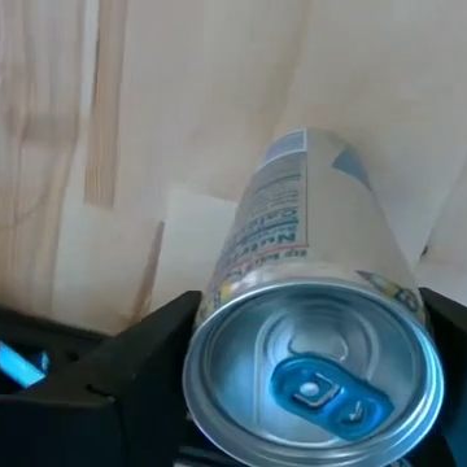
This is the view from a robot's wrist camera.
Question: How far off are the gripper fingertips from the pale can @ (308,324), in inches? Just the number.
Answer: 1.2

